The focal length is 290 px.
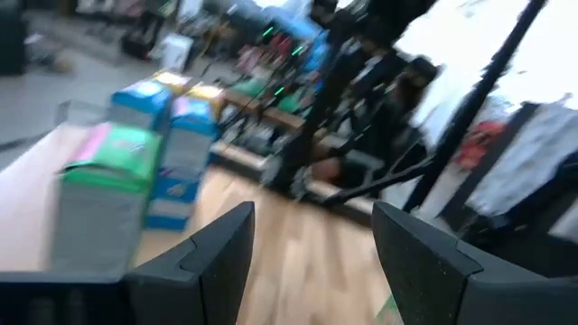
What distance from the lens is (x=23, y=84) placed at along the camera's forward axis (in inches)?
108.85

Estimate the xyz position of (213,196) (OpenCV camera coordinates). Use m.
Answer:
(-0.181, 0.073, 0.685)

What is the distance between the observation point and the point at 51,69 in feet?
10.982

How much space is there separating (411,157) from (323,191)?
55.16 inches

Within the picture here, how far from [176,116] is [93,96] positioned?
3.605 metres

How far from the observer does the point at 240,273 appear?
8.7 cm

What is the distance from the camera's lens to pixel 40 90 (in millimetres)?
2783

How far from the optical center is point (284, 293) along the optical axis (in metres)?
0.496

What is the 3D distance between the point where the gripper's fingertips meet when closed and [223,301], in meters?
0.049

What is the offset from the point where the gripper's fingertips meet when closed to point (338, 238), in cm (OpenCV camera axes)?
(10.8, 16.5, 62.0)

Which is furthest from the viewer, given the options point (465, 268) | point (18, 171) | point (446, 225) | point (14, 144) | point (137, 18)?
point (137, 18)

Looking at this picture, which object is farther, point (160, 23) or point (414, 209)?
point (160, 23)

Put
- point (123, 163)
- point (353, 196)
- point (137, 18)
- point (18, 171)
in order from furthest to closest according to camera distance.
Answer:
point (137, 18), point (353, 196), point (18, 171), point (123, 163)

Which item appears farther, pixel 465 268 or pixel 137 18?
pixel 137 18

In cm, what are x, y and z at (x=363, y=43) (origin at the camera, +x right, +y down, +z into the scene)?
(9.1, -15.2, 36.4)

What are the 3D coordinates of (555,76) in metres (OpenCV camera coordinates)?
(3.334, -1.119, 3.641)

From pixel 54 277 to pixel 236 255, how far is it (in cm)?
4.9

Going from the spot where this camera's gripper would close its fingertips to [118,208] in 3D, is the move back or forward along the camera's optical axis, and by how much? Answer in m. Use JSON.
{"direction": "forward", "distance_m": 0.047}

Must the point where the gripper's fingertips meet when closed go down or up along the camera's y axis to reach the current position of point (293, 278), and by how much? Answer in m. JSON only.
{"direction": "down", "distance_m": 0.190}

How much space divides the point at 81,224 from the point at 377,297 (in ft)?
1.848

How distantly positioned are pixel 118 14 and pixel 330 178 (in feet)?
18.105

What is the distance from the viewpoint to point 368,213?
88.5 centimetres

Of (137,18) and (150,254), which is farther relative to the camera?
(137,18)

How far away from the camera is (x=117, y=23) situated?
535.7 centimetres

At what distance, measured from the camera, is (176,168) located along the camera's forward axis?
0.279 meters

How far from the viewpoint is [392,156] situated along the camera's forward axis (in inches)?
80.48

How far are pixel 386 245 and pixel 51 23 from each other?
20.050ft
